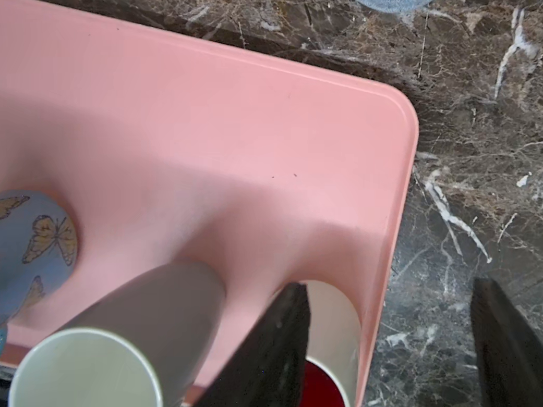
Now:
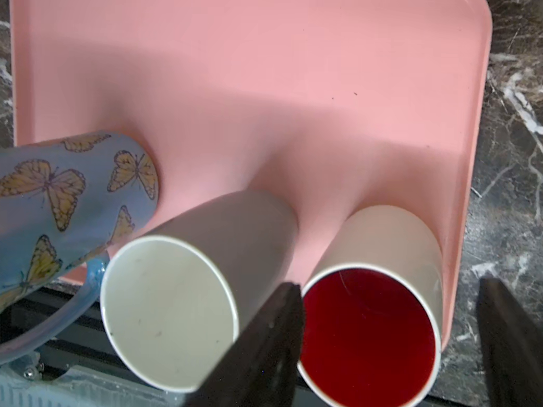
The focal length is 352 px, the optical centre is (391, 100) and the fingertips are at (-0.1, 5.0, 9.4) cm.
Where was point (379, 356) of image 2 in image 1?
out of view
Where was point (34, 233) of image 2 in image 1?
out of view
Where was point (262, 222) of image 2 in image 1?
[192, 300]
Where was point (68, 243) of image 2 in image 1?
out of view
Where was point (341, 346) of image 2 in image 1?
out of view
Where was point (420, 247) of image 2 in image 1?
[341, 321]
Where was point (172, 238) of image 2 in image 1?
[103, 330]
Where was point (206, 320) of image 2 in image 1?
[127, 405]
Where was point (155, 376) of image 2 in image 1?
out of view
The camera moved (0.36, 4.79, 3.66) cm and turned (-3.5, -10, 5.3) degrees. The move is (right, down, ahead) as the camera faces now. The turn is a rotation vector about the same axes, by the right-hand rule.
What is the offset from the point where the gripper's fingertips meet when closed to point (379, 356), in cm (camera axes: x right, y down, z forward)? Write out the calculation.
In image 1: out of view, so can't triangulate
Depth ≈ 22.6 cm
Right of the camera ≈ -0.8 cm
Down from the camera ≈ 15.5 cm
From the fingertips = (right, down, depth) - fingertips = (-0.8, 15.5, 22.6) - (-0.1, 5.0, 9.4) = (-0.7, 10.5, 13.2) cm
Would the fingertips close on that exact spot? no
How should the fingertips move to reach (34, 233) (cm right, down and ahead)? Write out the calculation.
In image 1: out of view, so can't triangulate
Depth ≈ 19.9 cm
Right of the camera ≈ -20.3 cm
Down from the camera ≈ 7.0 cm
From the fingertips = (right, down, depth) - fingertips = (-20.3, 7.0, 19.9) - (-0.1, 5.0, 9.4) = (-20.2, 2.0, 10.5) cm
Would the fingertips close on that exact spot? no
